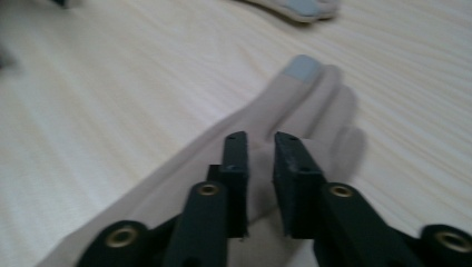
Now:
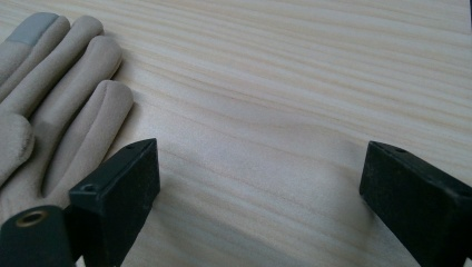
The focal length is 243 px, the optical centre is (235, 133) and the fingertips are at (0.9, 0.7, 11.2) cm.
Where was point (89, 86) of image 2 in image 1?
[340, 126]
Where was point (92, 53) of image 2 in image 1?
[344, 101]
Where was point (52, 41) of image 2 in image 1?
[315, 82]
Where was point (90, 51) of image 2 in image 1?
[343, 98]
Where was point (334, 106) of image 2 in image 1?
out of view
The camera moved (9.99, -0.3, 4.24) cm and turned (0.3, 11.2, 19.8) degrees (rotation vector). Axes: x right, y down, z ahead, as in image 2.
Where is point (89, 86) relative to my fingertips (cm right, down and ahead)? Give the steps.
Match in image 1: (340, 126)
Lens distortion: small
Corrected for the turn = (340, 126) rotated by (-0.3, -11.2, -19.8) degrees = (281, 102)
Disparity in x = 281 - 89 = 192 px
Pixels from centre = 281 - 235 = 46 px
Depth = (focal length * move right - pixels from centre * move ahead) / disparity = (243 * 9.99 - 46 * 4.24) / 192 = (2427.57 - 195.04) / 192 = 2232.53 / 192 = 11.6 cm
Right of the camera = (x - centre x) * depth / focal length = (89 - 235) * 11.6 / 243 = -7.0 cm
Down from the camera = (y - centre y) * depth / focal length = (86 - 133) * 11.6 / 243 = -2.2 cm
Offset = (right, down, depth) - fingertips = (-7.0, -2.2, 11.6) - (0.9, 0.7, 11.2) = (-7.9, -2.9, 0.4) cm
Between the fingers? no
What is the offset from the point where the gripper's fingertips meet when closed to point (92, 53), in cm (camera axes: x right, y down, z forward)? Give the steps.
Match in image 1: (344, 101)
Lens distortion: small
Corrected for the turn = (344, 101) rotated by (-0.3, -11.2, -19.8) degrees = (276, 79)
Disparity in x = 276 - 92 = 184 px
Pixels from centre = 276 - 235 = 41 px
Depth = (focal length * move right - pixels from centre * move ahead) / disparity = (243 * 9.99 - 41 * 4.24) / 184 = (2427.57 - 173.84) / 184 = 2253.73 / 184 = 12.2 cm
Right of the camera = (x - centre x) * depth / focal length = (92 - 235) * 12.2 / 243 = -7.2 cm
Down from the camera = (y - centre y) * depth / focal length = (53 - 133) * 12.2 / 243 = -4.0 cm
Offset = (right, down, depth) - fingertips = (-7.2, -4.0, 12.2) - (0.9, 0.7, 11.2) = (-8.1, -4.7, 1.0) cm
Between the fingers? no
